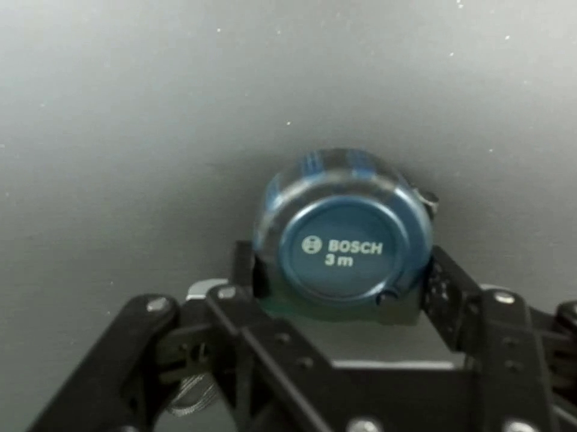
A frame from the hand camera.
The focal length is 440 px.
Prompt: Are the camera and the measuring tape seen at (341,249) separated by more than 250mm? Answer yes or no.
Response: No

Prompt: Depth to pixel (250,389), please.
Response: 100mm

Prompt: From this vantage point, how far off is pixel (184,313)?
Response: 119mm

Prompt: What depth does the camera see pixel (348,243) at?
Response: 147mm

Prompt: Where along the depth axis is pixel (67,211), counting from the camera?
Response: 204mm

